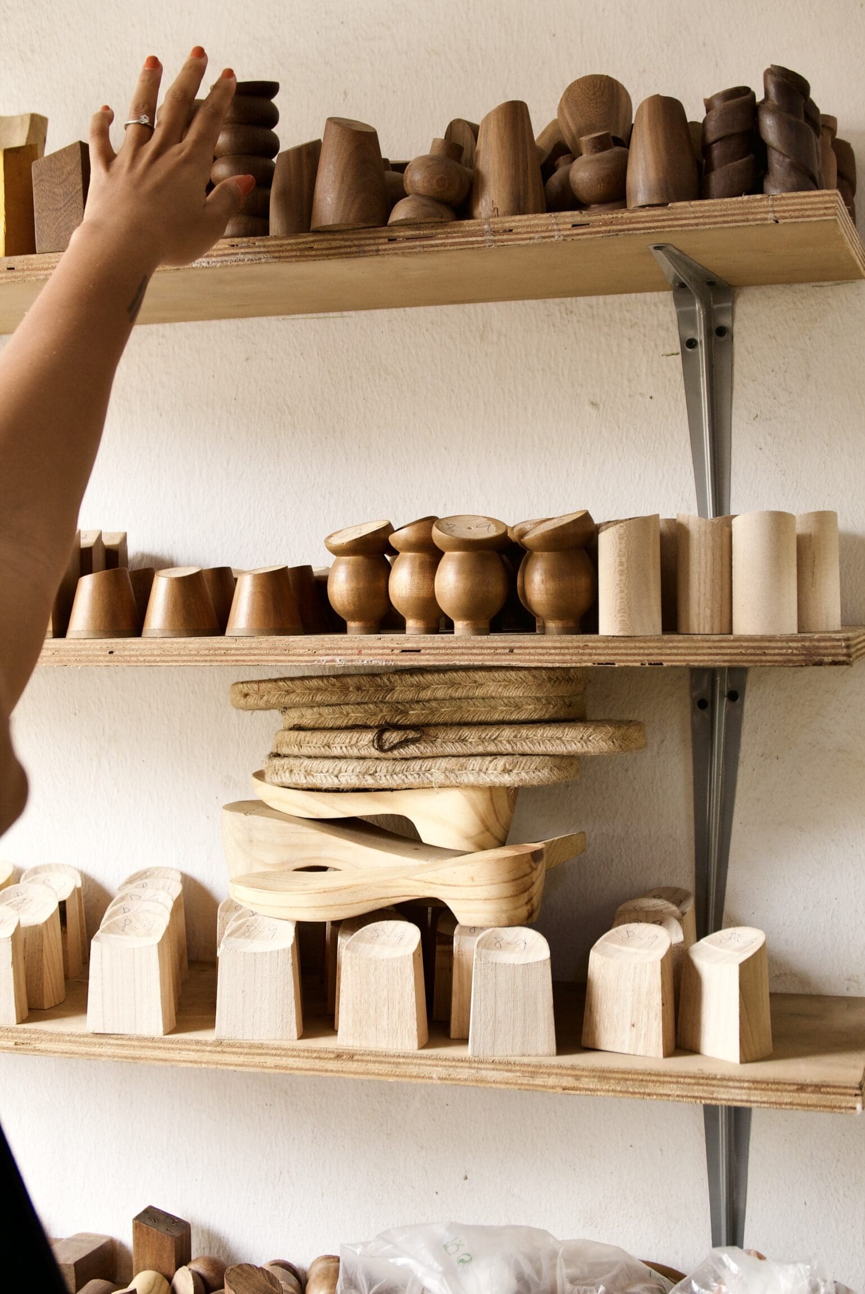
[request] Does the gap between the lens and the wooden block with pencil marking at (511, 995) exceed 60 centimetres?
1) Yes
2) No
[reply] 1) Yes
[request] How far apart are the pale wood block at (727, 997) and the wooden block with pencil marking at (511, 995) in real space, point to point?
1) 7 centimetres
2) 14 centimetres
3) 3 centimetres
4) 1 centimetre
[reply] 2) 14 centimetres
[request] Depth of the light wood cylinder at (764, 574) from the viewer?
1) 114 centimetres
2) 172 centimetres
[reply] 1) 114 centimetres
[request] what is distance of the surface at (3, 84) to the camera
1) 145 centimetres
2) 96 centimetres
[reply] 1) 145 centimetres
